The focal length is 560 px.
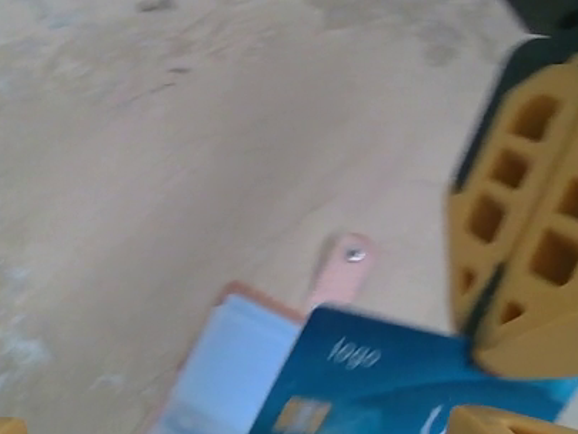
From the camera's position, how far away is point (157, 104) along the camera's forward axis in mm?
366

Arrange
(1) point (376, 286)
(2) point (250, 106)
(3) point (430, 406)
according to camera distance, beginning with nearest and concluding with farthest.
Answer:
1. (3) point (430, 406)
2. (1) point (376, 286)
3. (2) point (250, 106)

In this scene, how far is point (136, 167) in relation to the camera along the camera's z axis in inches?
13.14

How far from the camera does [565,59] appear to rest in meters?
0.13

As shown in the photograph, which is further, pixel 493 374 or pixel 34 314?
pixel 34 314

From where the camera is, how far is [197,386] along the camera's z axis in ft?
0.85

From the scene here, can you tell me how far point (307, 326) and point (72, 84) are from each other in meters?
0.31

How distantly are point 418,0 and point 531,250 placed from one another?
425 millimetres

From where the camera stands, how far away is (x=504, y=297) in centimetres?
12.2

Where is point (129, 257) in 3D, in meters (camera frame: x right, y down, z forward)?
(-0.088, 0.022, 0.299)

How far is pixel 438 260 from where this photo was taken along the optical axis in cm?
34.4

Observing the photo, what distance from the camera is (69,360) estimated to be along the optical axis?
261mm

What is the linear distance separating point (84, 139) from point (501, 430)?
0.31m

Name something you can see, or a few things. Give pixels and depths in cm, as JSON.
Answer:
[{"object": "blue credit card", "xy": [390, 427], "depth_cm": 12.9}]

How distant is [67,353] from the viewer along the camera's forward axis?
0.26m

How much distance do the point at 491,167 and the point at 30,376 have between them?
0.23m

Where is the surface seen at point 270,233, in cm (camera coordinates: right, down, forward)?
(-1.1, 1.0, 32.8)

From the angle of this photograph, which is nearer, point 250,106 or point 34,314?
point 34,314
